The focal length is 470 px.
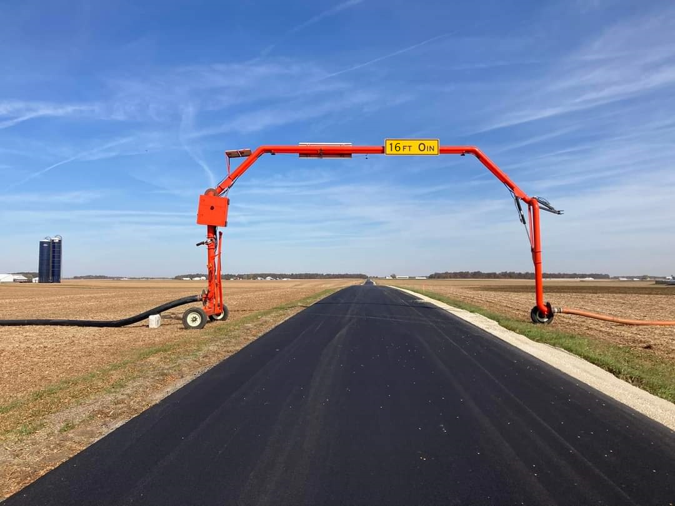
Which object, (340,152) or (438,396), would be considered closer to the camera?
(438,396)

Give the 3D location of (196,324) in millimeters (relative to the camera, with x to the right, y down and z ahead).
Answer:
(-5079, 2579, 16812)

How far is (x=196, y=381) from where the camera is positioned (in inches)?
334

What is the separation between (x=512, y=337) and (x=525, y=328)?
283cm

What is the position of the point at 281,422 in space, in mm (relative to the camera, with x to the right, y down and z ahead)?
(-733, 2223, 6113)

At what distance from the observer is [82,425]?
620cm

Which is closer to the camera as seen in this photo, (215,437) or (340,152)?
(215,437)

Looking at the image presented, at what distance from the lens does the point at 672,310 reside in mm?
28453

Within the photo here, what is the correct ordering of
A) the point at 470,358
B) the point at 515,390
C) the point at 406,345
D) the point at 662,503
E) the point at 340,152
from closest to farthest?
the point at 662,503 < the point at 515,390 < the point at 470,358 < the point at 406,345 < the point at 340,152

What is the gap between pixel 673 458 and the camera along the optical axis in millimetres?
4988

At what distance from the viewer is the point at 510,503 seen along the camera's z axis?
4.00 metres

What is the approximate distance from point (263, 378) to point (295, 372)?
0.74 metres

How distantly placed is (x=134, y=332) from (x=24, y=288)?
222 ft

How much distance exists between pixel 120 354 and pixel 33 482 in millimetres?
7953

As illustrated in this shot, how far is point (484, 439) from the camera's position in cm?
553

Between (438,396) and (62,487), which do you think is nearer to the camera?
(62,487)

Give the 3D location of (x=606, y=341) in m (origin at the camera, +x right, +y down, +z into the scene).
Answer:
(8.70, 2.86, 15.08)

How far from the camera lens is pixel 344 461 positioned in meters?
4.87

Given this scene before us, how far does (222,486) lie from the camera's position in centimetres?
429

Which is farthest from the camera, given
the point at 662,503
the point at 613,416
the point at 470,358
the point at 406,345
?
the point at 406,345

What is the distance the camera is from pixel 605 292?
59531 millimetres

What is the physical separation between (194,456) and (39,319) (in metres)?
19.1

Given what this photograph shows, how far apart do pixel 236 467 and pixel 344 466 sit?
1087 millimetres
